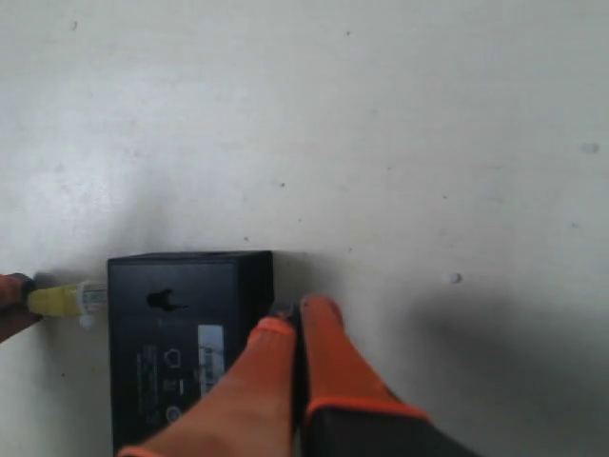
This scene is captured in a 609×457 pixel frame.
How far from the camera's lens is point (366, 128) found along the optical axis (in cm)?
14.8

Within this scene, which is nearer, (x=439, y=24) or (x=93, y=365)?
(x=439, y=24)

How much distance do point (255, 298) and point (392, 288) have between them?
0.042 meters

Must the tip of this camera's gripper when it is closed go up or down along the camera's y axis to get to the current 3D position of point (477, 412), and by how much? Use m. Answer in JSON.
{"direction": "down", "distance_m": 0.026}

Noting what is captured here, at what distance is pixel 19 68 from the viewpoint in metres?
0.212

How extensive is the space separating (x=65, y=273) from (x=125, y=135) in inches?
2.57

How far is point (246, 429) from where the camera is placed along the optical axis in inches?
2.52

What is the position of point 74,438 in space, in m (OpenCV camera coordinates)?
(-0.095, 0.096, 0.198)

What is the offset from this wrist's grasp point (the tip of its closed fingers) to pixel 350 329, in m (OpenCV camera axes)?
(0.016, 0.007, 0.030)

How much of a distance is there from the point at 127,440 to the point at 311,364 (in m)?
0.093

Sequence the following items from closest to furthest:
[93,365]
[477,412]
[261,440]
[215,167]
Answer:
1. [261,440]
2. [477,412]
3. [215,167]
4. [93,365]

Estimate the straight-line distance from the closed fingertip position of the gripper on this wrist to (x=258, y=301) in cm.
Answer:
3.0

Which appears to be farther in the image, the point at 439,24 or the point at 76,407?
the point at 76,407

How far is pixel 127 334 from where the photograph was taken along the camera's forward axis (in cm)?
14.8

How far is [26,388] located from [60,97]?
129 mm

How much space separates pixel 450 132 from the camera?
0.452 feet

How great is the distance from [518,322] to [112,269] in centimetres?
12.3

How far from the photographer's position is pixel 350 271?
0.492ft

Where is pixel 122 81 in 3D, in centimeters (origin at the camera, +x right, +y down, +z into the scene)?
(-7.2, -5.1, 18.8)

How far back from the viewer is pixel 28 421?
0.686ft

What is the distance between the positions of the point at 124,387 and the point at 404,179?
0.108 m

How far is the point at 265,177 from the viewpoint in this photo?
0.531 feet

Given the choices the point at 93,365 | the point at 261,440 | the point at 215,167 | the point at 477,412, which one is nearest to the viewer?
the point at 261,440

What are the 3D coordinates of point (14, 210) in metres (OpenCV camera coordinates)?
(-0.129, 0.001, 0.213)

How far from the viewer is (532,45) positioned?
0.130 m

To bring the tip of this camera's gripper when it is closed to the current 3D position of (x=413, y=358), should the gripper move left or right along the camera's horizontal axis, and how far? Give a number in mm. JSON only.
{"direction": "right", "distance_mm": 34}
